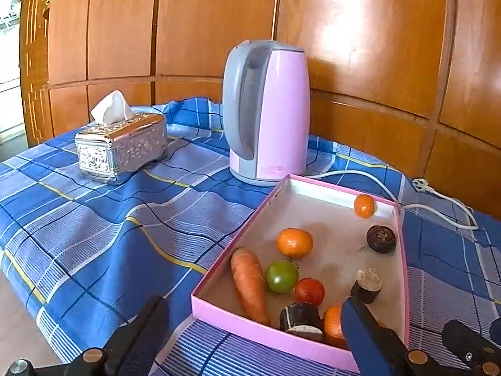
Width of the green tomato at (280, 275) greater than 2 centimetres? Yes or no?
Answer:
yes
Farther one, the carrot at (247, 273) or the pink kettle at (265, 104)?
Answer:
pink kettle
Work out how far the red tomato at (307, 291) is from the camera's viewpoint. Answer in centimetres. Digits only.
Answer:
24.9
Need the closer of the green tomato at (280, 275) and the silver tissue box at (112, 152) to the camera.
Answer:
green tomato
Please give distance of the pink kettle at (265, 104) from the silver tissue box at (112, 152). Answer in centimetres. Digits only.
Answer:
27.3
